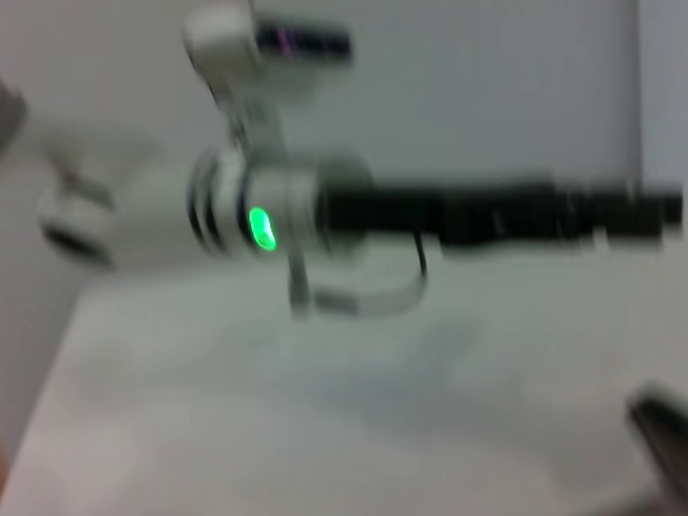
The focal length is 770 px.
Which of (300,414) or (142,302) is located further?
(142,302)

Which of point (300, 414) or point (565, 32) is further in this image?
point (565, 32)

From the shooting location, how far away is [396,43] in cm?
70.1

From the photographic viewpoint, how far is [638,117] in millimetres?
747

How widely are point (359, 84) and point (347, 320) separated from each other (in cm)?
25.0

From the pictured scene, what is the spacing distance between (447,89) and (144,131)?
0.931 feet

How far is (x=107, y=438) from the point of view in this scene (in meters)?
0.482

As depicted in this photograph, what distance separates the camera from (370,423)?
0.464 meters

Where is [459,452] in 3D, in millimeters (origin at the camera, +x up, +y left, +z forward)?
(-108, -64, 431)

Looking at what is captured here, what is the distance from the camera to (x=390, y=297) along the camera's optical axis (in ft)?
1.949

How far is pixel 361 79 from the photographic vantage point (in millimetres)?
711

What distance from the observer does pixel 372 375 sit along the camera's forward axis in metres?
0.508

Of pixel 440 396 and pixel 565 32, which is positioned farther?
pixel 565 32

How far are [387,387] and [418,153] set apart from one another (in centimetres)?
31.5

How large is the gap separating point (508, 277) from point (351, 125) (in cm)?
22.7

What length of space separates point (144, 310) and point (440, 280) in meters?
0.239

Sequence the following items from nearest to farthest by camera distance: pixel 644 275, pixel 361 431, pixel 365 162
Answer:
pixel 361 431, pixel 644 275, pixel 365 162

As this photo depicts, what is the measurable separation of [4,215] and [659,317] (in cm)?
57.2

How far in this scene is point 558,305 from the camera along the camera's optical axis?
0.556 meters

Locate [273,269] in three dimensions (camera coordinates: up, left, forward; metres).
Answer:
(-0.010, 0.061, 0.665)

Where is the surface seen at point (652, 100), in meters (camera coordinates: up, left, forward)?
(0.146, -0.285, 0.714)

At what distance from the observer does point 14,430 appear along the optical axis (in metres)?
0.835

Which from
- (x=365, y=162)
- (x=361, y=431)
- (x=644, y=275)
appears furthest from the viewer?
(x=365, y=162)
